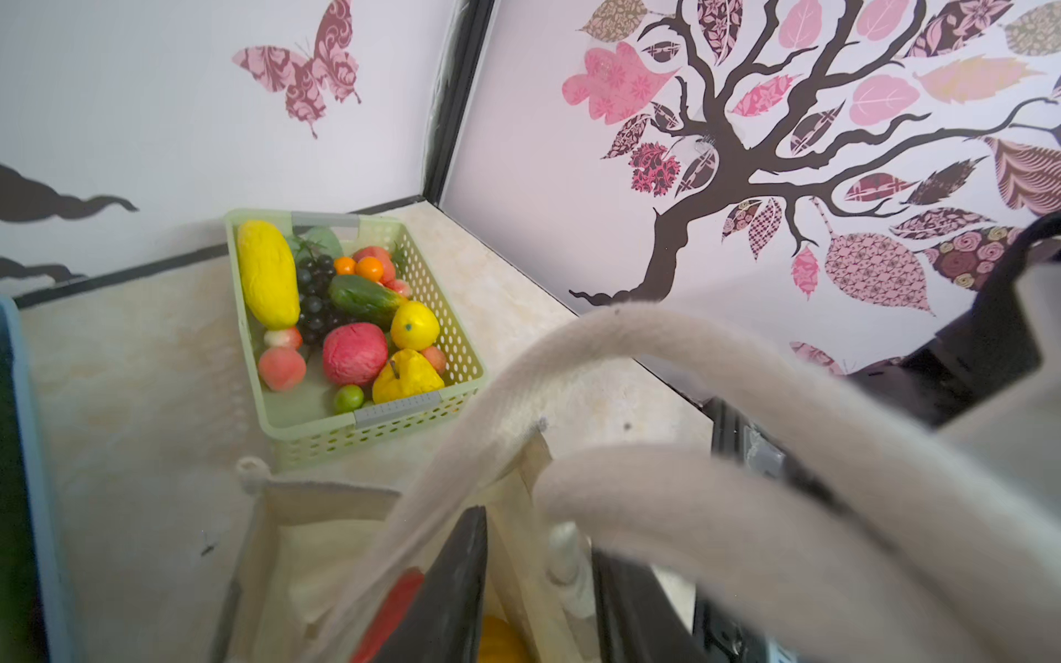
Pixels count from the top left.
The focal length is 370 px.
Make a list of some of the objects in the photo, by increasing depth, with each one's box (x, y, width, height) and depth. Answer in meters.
pink round fruit: [258, 347, 49, 45]; 0.373 m
light green plastic basket: [224, 209, 262, 261]; 0.382 m
yellow bell pepper: [372, 349, 72, 55]; 0.387 m
green lime: [334, 385, 31, 29]; 0.387 m
yellow squash: [237, 220, 63, 110]; 0.388 m
pink round fruit: [322, 323, 66, 63]; 0.389 m
pink round fruit: [264, 327, 39, 23]; 0.401 m
yellow lemon: [391, 302, 49, 49]; 0.402 m
small orange fruit: [355, 256, 29, 27]; 0.483 m

